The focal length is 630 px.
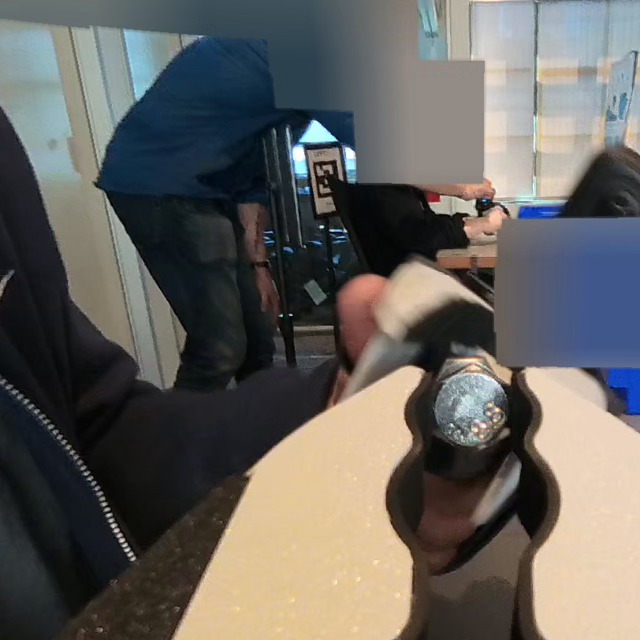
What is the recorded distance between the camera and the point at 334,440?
0.10 meters

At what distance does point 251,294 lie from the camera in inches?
86.63

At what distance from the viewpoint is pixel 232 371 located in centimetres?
209.0

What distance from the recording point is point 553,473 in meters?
0.09

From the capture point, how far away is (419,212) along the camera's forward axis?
2.07 m

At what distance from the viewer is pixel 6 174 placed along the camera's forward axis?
0.40 m

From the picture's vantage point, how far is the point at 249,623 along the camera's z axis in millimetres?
71

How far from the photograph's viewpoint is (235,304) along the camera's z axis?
2078 millimetres

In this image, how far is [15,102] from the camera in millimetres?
2868
